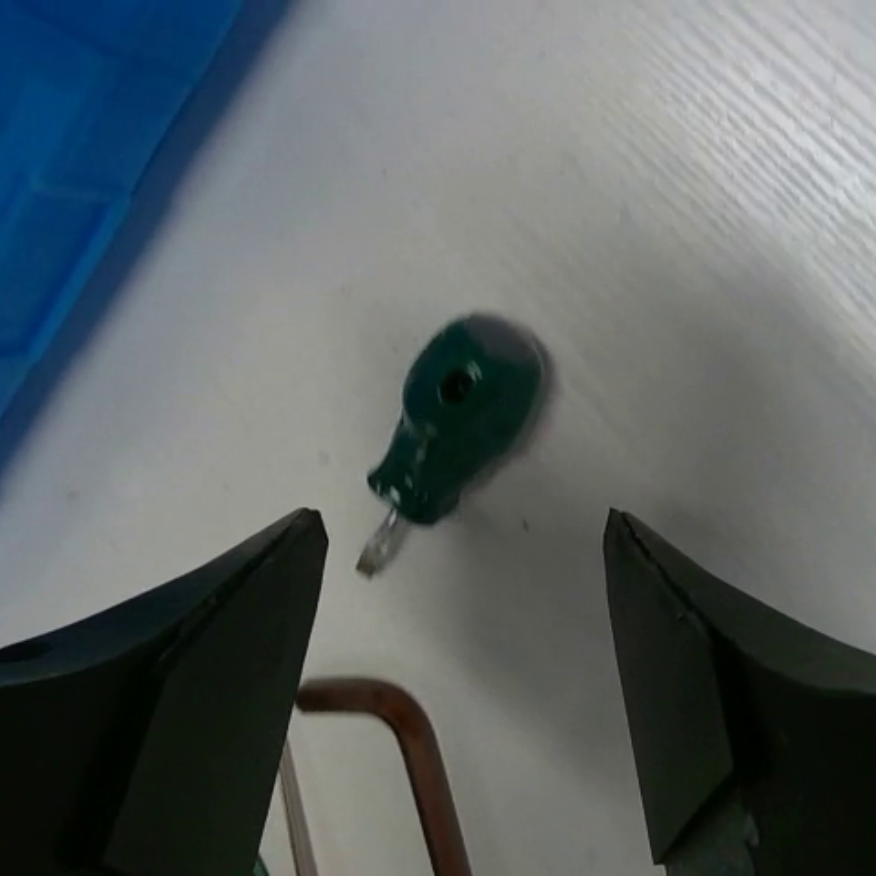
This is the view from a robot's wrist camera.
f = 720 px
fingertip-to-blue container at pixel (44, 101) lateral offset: Left: 0.103 metres.
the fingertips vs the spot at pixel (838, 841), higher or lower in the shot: Higher.
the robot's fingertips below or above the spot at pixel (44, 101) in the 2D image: Below.
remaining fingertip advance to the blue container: 0.091 metres.
